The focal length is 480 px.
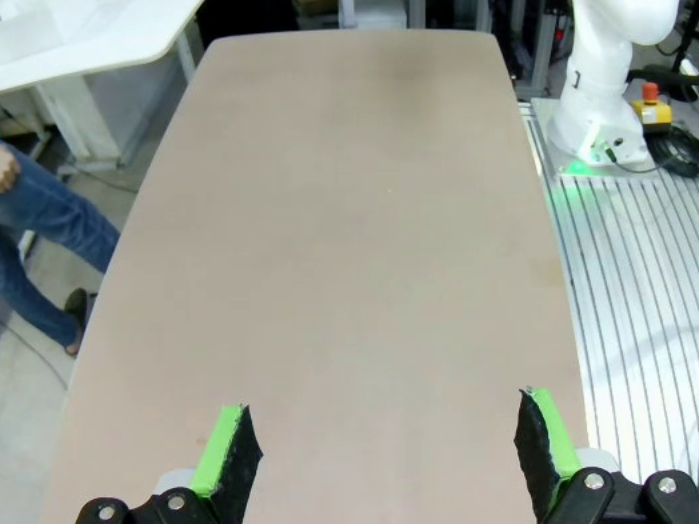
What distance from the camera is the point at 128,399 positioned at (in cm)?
50.1

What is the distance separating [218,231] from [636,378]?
2.093 ft

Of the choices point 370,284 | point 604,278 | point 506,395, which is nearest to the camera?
point 506,395

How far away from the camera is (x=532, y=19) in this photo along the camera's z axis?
1.899 m

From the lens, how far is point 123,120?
6.841 feet

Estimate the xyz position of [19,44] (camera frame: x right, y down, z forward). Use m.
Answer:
(-0.920, -0.615, 1.036)

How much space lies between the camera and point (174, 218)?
658mm

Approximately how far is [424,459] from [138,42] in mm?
1105

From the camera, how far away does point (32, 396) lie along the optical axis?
1450 millimetres

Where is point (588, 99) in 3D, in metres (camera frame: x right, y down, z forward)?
(0.442, -0.300, 0.785)

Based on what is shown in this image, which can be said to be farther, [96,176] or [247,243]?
[96,176]

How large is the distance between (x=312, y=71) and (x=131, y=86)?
1.692 metres

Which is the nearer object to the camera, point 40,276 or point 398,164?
point 398,164

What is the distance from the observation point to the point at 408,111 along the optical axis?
0.762m

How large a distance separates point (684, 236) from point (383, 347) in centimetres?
64.6

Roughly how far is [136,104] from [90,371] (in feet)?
6.735

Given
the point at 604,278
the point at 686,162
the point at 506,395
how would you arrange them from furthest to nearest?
1. the point at 686,162
2. the point at 604,278
3. the point at 506,395

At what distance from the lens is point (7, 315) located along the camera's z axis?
5.448ft

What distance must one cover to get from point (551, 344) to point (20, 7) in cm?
157.8

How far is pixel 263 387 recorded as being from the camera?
0.505 m

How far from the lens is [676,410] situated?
0.576 m

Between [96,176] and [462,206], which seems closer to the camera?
[462,206]

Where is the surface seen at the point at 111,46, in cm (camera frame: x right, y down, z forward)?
(-59.7, -54.8, 103.7)
